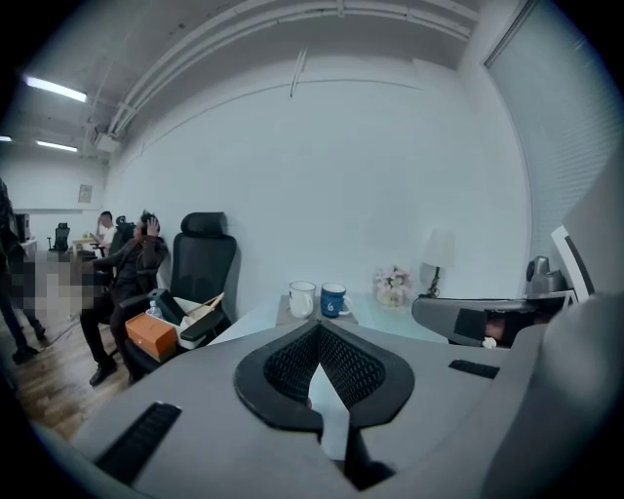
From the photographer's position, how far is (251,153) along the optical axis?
79.5cm

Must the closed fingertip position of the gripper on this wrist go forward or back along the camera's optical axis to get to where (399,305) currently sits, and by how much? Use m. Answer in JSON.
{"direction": "forward", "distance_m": 0.507}

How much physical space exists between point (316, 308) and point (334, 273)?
0.33m

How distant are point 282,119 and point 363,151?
0.56 meters

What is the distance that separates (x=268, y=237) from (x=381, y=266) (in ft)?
2.11

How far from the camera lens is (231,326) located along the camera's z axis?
0.39m

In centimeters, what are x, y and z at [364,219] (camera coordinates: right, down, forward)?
(24.6, -15.1, 72.4)

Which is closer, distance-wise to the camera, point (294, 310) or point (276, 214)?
point (294, 310)

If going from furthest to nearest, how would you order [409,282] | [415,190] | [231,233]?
[231,233] → [415,190] → [409,282]

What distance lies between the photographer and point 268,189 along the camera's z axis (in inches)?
31.35

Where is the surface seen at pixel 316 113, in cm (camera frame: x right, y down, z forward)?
(0.3, -82.4, 70.4)

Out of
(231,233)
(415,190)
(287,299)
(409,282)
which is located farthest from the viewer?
(231,233)

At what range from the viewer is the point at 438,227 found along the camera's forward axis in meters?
0.65

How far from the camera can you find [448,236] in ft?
1.79

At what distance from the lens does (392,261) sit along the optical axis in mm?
717

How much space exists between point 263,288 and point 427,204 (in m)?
1.05

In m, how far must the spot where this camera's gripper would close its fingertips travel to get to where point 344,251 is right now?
0.66

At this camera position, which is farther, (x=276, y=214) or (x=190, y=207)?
(x=190, y=207)

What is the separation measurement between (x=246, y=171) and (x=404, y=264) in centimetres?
107.4

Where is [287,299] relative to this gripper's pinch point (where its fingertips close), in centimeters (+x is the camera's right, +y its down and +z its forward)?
(-11.2, 13.0, 40.2)

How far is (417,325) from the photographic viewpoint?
0.46 m

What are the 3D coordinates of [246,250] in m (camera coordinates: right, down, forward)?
(-0.430, 0.011, 0.857)

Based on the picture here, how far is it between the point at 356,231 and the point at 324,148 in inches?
19.44

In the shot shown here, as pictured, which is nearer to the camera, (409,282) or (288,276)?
(409,282)

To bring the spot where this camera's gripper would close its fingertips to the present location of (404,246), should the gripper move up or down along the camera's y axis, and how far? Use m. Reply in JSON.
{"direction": "up", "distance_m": 0.070}

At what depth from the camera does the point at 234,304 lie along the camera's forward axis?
0.91m

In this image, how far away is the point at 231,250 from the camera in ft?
2.62
